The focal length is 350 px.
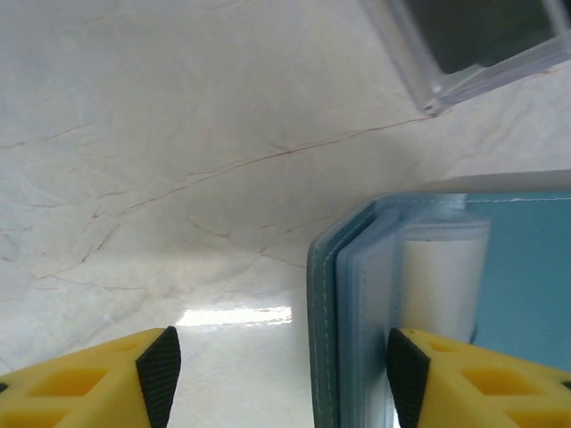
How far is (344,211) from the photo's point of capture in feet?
0.437

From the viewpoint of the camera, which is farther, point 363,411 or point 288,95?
point 288,95

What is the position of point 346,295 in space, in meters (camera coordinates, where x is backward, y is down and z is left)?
(-0.088, 0.020, -0.017)

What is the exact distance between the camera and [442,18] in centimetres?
10.4

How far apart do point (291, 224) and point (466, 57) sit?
0.079m

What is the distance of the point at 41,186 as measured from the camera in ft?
0.423

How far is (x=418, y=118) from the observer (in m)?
0.127

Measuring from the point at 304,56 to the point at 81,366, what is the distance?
0.111 m

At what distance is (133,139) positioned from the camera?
12.6 centimetres

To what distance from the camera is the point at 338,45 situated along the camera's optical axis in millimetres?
121

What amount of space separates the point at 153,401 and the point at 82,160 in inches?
3.59

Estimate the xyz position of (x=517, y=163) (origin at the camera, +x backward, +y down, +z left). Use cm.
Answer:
(-13.1, -1.9, -9.0)

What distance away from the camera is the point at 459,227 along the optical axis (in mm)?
122

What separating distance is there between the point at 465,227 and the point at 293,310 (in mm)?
71

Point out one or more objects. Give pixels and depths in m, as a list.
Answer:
- pale glare [234,315]: 0.141 m

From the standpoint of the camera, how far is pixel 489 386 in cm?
7.0

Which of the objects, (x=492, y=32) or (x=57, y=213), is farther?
(x=57, y=213)
